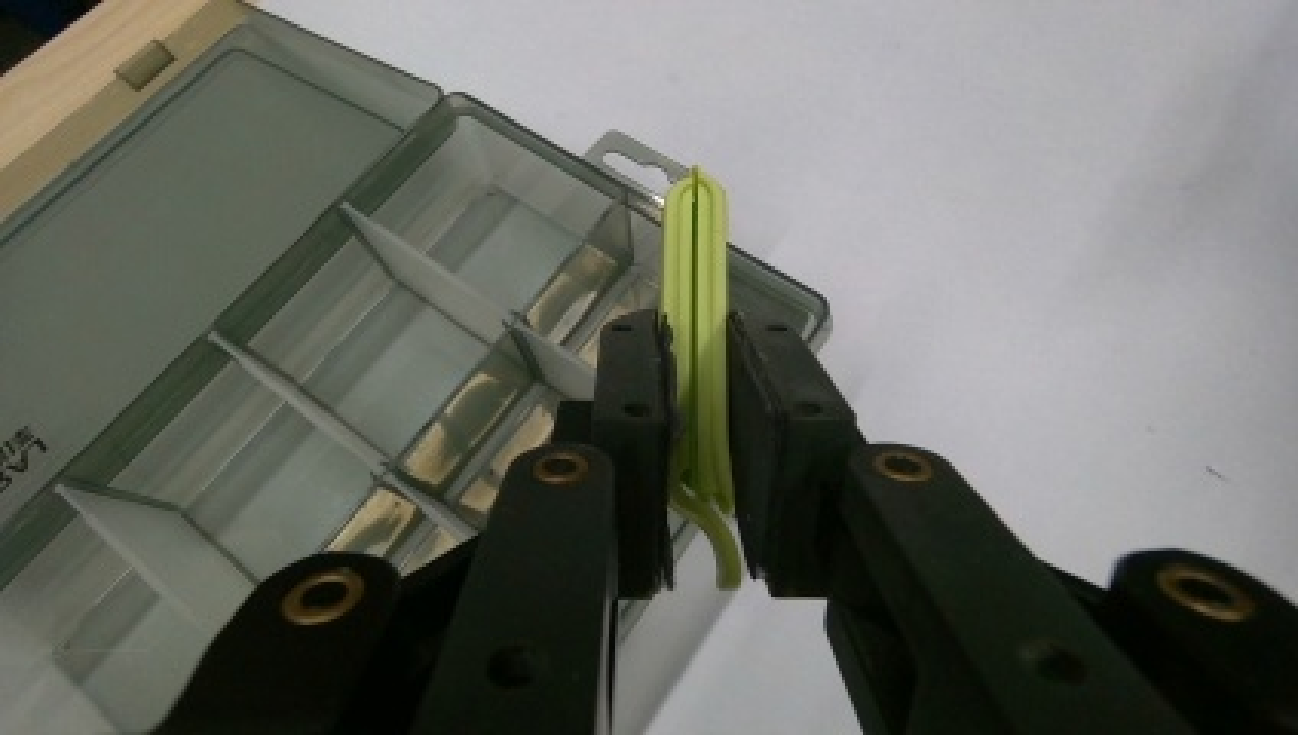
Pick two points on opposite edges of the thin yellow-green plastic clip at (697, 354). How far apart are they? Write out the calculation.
Real size ≈ 5.2 cm
Endpoints: (689, 170), (705, 531)
Size in pixels = √((705 − 689)² + (531 − 170)²) = 361 px
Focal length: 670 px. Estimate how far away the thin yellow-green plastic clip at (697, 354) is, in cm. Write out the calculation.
Distance = focal length × real size / size in pixels = 670 × 5.2 / 361 = 9.7 cm
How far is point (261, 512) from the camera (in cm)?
19.3
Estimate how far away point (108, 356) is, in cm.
21.2
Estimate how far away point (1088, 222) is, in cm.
21.9
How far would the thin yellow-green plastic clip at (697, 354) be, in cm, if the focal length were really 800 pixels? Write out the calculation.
Distance = focal length × real size / size in pixels = 800 × 5.2 / 361 = 11.5 cm
